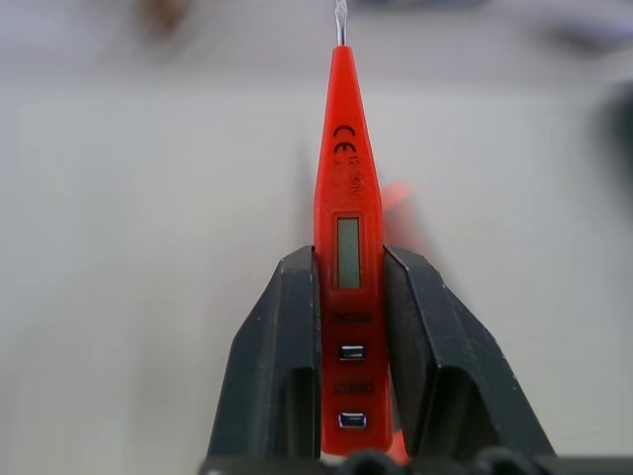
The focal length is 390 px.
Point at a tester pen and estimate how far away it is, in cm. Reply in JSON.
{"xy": [346, 257], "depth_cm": 8.7}
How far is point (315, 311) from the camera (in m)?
0.070
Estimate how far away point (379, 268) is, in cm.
8.7
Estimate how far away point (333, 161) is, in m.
0.092
